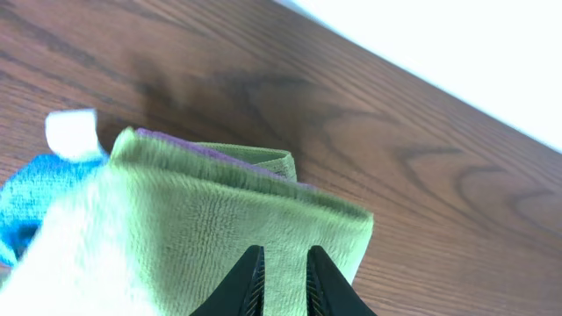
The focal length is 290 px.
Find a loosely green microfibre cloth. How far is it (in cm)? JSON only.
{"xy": [143, 240], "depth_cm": 12.1}
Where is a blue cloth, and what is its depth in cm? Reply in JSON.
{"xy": [47, 178], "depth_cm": 13.6}
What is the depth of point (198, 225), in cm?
12.6
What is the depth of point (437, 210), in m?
0.336
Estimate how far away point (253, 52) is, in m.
0.269
